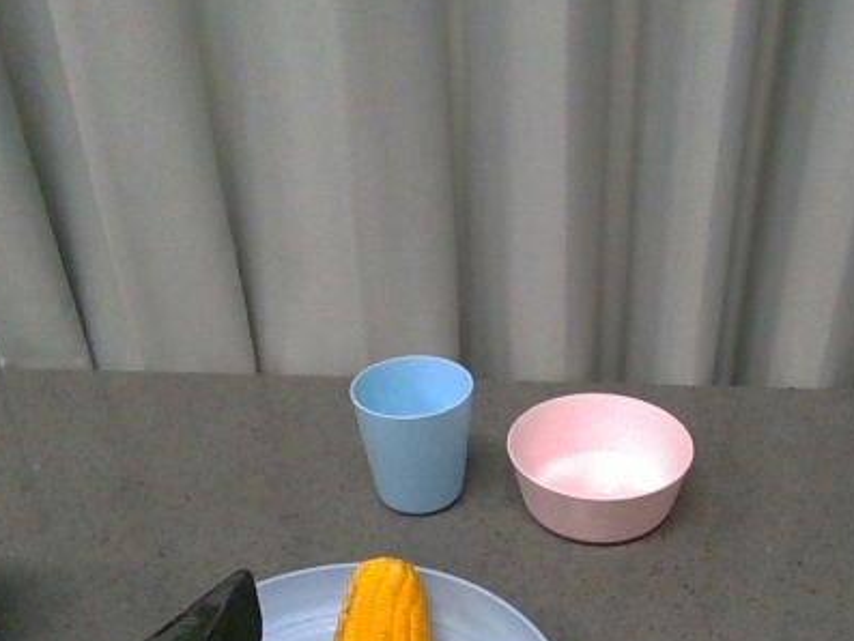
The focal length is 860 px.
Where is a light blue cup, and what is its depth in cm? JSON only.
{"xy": [433, 420], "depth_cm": 51.8}
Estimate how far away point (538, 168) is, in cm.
64.0
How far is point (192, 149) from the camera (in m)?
0.630
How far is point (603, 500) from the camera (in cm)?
50.8
